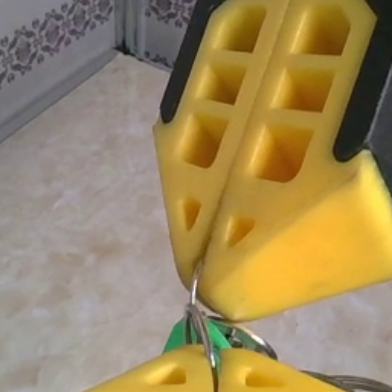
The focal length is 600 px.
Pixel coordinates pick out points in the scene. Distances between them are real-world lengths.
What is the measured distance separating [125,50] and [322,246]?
3.135 feet

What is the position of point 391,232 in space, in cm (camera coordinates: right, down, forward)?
(3.4, 0.6, 10.6)

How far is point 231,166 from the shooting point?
0.367 ft

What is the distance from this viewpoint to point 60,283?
63.8 cm

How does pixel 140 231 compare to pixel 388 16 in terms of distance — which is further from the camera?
pixel 140 231

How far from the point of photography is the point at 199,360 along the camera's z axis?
87 mm

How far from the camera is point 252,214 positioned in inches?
4.16

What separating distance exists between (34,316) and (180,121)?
1.732ft

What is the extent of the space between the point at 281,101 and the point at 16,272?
1.905 feet

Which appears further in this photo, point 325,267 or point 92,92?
point 92,92

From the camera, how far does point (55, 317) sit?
60.9cm

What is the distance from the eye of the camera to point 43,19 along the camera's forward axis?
0.827 metres

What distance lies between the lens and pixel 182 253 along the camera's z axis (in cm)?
11.5

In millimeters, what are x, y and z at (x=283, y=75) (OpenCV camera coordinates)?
(16, -22, 109)

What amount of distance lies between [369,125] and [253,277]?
34 mm

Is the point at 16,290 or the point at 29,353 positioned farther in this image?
the point at 16,290

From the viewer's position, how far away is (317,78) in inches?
4.15
